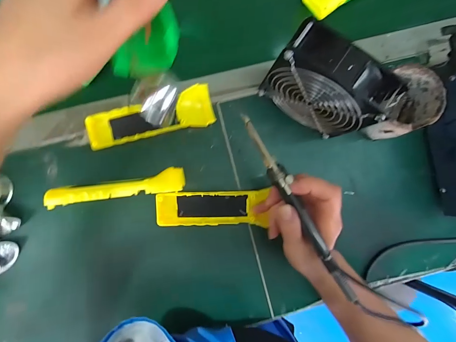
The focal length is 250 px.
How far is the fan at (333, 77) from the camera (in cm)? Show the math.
Edge pixels: (285, 46), (387, 119)
Real size ≈ 14.4 cm
Size in the image = sqrt((387 - 285)^2 + (119 - 46)^2) = 125 px
Distance = focal length * real size / size in the image = 250 * 14.4 / 125 = 28.8 cm
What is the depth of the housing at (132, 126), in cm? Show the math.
Edge pixels: (86, 134), (212, 102)
Real size ≈ 16.9 cm
Size in the image = sqrt((212 - 86)^2 + (134 - 102)^2) = 130 px
Distance = focal length * real size / size in the image = 250 * 16.9 / 130 = 32.5 cm
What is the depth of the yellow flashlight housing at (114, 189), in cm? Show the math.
Edge pixels: (43, 198), (184, 178)
Real size ≈ 17.8 cm
Size in the image = sqrt((184 - 43)^2 + (198 - 178)^2) = 142 px
Distance = focal length * real size / size in the image = 250 * 17.8 / 142 = 31.3 cm
